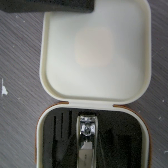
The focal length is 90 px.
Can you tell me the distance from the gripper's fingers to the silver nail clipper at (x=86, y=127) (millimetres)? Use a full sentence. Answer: The silver nail clipper at (x=86, y=127) sits 21 millimetres from the gripper's fingertips.
